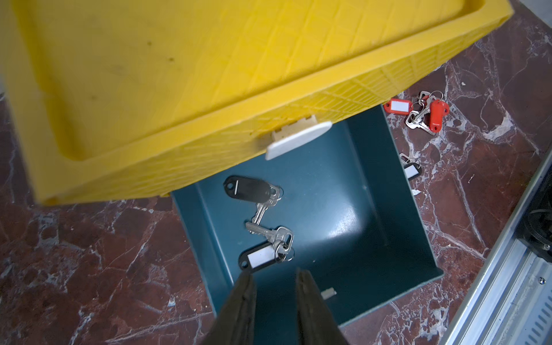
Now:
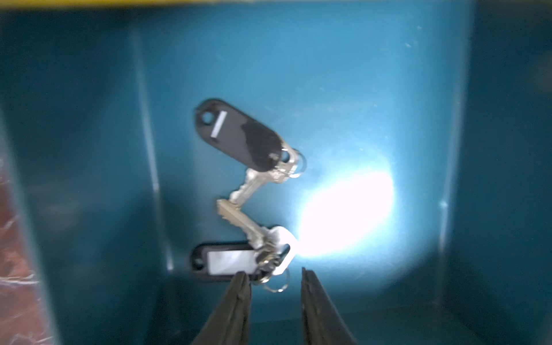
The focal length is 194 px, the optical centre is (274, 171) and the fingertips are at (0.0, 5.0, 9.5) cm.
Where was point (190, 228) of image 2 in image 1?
[233, 248]
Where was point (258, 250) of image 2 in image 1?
[273, 243]
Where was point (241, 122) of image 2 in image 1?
[247, 182]
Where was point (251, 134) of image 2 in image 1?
[253, 186]
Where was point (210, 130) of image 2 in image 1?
[233, 191]
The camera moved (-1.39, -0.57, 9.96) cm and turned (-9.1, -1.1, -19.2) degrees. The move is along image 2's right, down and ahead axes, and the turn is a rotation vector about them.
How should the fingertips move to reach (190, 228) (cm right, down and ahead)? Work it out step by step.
Same point in image 1: (233, 248)
Lens distortion: small, but non-square pixels can throw off triangulation
Estimated depth ≈ 11.5 cm
Right of the camera ≈ -5.0 cm
Down from the camera ≈ 3.2 cm
From the fingertips = (right, down, depth) - fingertips = (-5.0, 3.2, 11.5) - (0.0, 5.0, 9.5) = (-5.0, -1.8, 2.0) cm
Is that point where the fingertips would close? no
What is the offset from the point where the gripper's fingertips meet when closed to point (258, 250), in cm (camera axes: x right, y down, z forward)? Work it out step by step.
Same point in image 1: (273, 243)
Lens distortion: small, but non-square pixels can throw off triangulation
Estimated depth ≈ 11.5 cm
Right of the camera ≈ -1.0 cm
Down from the camera ≈ 4.4 cm
From the fingertips = (right, down, depth) - fingertips = (-1.0, 4.4, 11.5) - (0.0, 5.0, 9.5) = (-1.0, -0.6, 2.0) cm
Is that point where the fingertips would close? no
